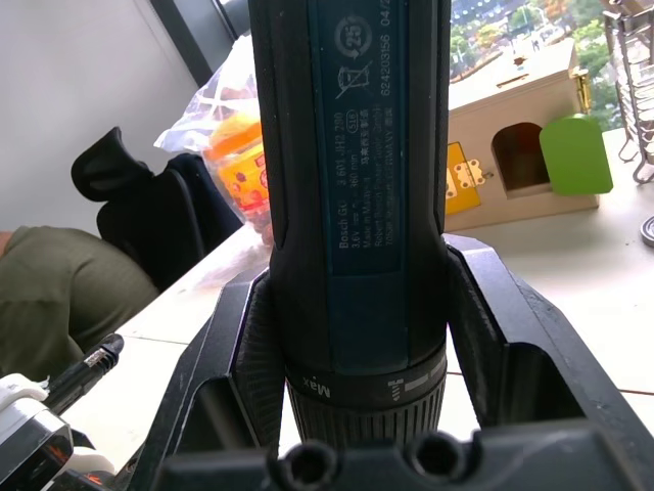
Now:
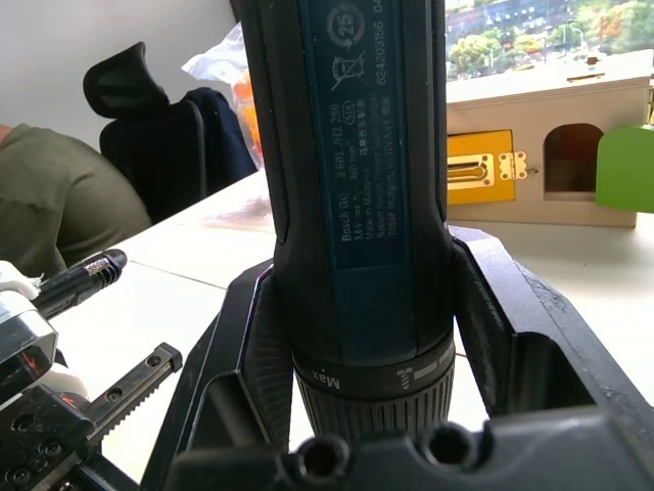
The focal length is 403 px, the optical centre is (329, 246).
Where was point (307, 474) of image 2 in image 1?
on the gripper
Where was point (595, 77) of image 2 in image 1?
[520, 78]
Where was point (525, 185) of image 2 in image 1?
[486, 189]
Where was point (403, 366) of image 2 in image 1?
on the gripper
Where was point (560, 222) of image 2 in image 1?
[528, 217]
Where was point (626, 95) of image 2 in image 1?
[552, 90]
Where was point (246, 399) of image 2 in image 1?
on the gripper
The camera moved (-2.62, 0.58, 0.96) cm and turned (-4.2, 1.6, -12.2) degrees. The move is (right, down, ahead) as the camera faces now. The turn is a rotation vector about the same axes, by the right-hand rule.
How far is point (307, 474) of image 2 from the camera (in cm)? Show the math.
Same point in image 1: it moves with the camera, so can't triangulate
Depth by eye: about 5.5 cm
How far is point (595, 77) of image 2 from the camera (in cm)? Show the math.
Same point in image 1: (520, 78)
Lens distortion: small
Without the rotation = (520, 78) rotated by (4.2, -1.6, 12.2) degrees = (547, 89)
Shift in x = 547 - 595 = -48 px
Pixels from centre = 547 - 329 = 218 px
Depth = (focal length * move right - pixels from centre * move ahead) / shift = (403 * (-2.62) - 218 * 0.96) / (-48) = (-1055.86 - 209.28) / (-48) = -1265.14 / (-48) = 26.4 cm
